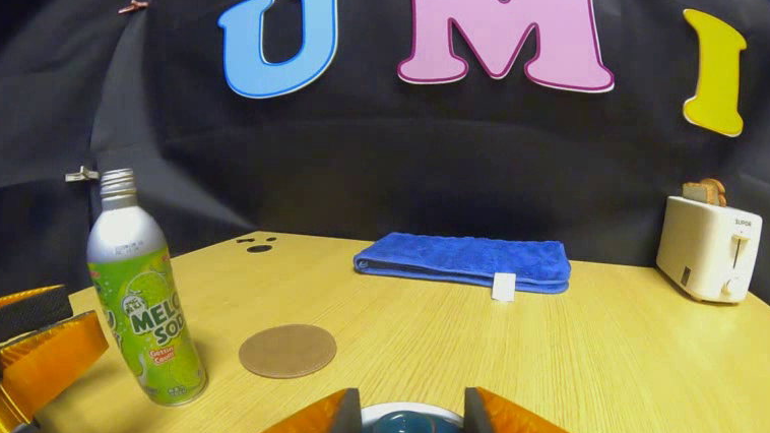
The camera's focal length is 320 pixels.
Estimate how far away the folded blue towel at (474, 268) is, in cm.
56.3
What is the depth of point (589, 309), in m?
0.406
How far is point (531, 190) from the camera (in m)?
0.581
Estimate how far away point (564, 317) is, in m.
0.387
